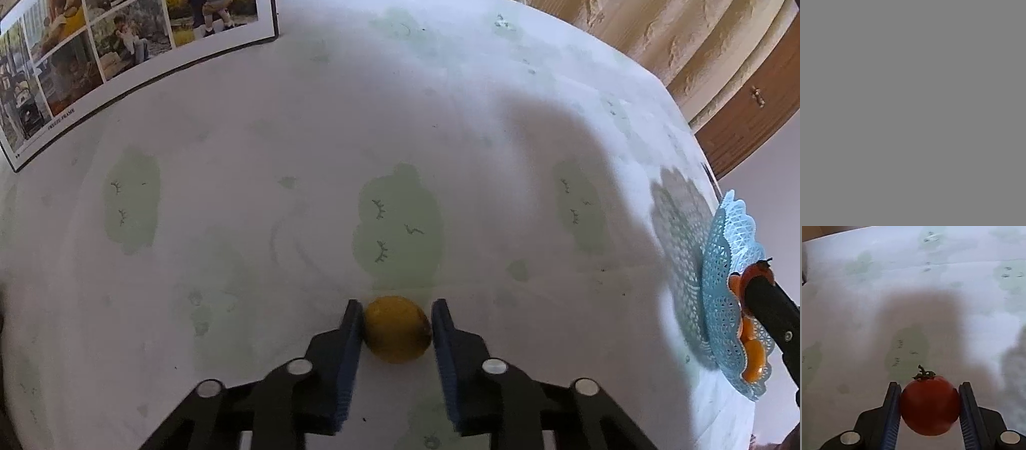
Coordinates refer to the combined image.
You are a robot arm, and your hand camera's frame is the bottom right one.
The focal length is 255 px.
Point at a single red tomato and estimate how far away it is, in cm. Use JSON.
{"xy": [929, 406], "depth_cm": 10.8}
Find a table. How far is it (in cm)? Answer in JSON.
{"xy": [972, 254], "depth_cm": 33.7}
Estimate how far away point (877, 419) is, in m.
0.089
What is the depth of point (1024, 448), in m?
0.069
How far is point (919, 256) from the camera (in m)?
0.358
